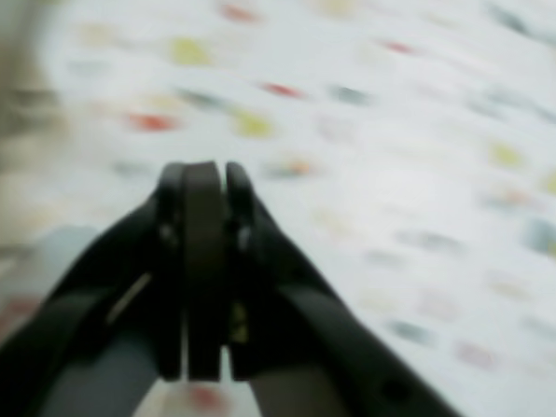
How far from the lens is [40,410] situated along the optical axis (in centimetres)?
5.6

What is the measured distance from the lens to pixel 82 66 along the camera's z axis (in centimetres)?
17.9

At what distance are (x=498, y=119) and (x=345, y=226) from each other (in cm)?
7.2

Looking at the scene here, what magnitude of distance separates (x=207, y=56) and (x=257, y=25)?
23 mm

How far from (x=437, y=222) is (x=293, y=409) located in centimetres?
13.2

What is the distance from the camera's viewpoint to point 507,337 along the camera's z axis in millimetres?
198

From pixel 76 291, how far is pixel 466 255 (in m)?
0.158

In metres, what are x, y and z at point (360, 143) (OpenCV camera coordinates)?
(0.030, -0.024, 0.198)

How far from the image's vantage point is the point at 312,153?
195mm

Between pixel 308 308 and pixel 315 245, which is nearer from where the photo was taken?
pixel 308 308

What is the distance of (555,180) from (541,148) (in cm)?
1.3

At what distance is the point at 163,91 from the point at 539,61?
14.5cm

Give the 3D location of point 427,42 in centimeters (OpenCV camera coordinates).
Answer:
(5.6, -6.3, 20.7)

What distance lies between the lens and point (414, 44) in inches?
8.10

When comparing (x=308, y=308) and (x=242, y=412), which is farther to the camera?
(x=242, y=412)

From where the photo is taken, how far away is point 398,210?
7.78 inches

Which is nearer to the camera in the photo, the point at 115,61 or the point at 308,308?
the point at 308,308

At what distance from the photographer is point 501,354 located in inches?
7.77

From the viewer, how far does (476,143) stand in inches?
8.08

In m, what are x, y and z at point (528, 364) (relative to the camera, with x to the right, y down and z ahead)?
(0.090, 0.057, 0.199)

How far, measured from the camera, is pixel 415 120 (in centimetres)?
20.3
